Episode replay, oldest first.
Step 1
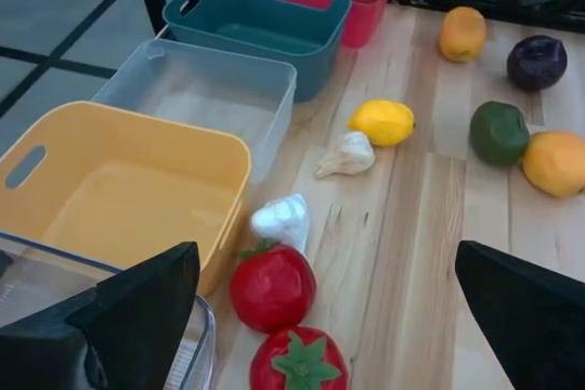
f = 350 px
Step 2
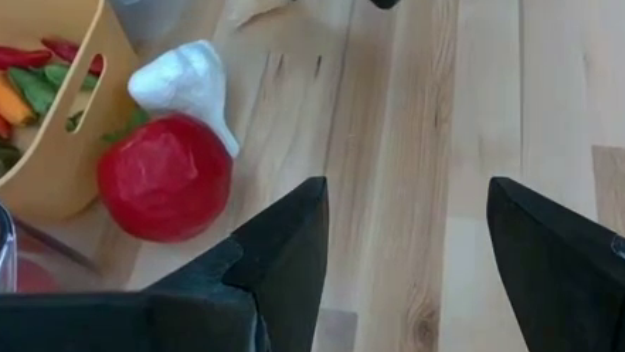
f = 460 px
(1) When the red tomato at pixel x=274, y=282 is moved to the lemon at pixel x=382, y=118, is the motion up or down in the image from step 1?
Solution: up
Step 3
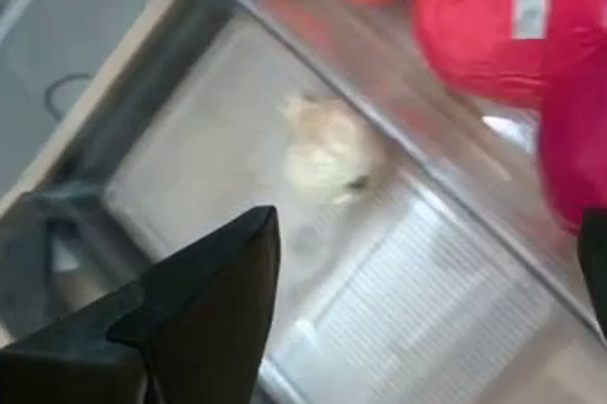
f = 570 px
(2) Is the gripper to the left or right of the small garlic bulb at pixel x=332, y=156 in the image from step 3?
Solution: right
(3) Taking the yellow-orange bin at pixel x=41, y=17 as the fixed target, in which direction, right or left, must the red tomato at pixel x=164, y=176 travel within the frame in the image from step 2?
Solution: left
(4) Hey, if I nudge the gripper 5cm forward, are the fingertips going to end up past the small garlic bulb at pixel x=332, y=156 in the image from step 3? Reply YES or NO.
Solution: NO
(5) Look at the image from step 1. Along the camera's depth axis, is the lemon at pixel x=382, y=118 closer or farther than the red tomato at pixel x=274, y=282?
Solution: farther
